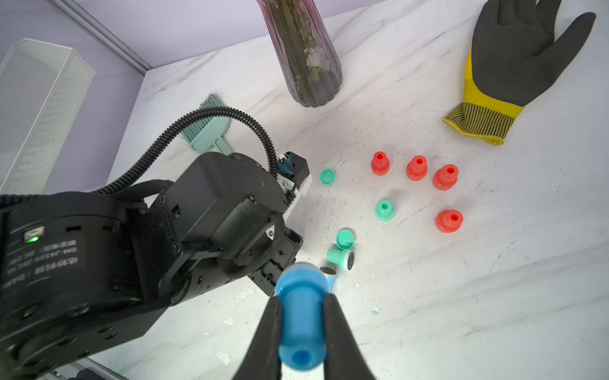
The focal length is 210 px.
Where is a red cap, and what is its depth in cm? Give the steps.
Location: (417, 165)
Opposite edges: (417, 155), (417, 180)
Span in pixels = 180 - 155 = 25 px
True span ≈ 3.6 cm
Depth = focal length * true span / span in pixels = 210 * 3.6 / 25 = 30.2 cm
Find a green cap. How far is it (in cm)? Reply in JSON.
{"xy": [385, 210], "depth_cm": 27.7}
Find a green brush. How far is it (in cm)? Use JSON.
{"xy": [204, 133], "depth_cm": 48.9}
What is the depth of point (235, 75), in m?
0.522
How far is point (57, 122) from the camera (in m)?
0.428
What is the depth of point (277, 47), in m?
0.327
